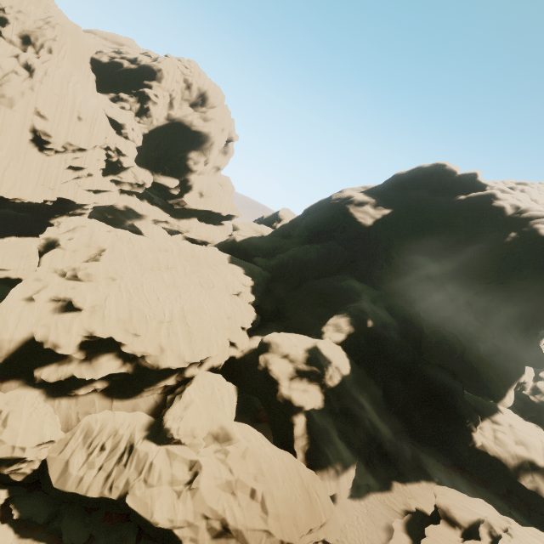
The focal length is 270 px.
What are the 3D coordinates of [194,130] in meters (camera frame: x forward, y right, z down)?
(71.06, -20.32, -36.97)

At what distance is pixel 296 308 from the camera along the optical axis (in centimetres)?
3850

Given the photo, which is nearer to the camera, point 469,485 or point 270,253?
point 469,485

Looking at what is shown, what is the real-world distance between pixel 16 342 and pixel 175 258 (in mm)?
18117

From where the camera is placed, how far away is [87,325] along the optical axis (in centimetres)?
2355

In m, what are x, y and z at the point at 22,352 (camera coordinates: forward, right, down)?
(22.14, -20.31, 6.54)

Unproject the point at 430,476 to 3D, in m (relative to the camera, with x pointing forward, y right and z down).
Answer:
(30.27, 17.64, 22.75)

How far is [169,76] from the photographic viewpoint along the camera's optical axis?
2452 inches

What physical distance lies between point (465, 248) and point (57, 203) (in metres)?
71.9

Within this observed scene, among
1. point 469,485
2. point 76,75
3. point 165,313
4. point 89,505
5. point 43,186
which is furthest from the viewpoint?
point 76,75

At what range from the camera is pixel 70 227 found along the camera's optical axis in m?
37.8

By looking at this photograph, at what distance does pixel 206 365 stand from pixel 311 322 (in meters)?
14.9

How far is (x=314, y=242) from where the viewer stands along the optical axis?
48.3m

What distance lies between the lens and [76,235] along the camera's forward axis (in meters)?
34.7

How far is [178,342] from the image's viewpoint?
25297mm

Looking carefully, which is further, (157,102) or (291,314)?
(157,102)

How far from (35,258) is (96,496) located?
181ft

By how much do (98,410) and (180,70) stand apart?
7312cm

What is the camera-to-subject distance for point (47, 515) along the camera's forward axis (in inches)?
721

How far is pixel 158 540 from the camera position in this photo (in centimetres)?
1758

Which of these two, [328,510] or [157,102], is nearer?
[328,510]

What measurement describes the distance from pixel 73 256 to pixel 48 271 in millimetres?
3477

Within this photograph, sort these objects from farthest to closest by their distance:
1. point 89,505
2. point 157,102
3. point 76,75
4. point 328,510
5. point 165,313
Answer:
point 157,102 > point 76,75 > point 165,313 > point 328,510 > point 89,505
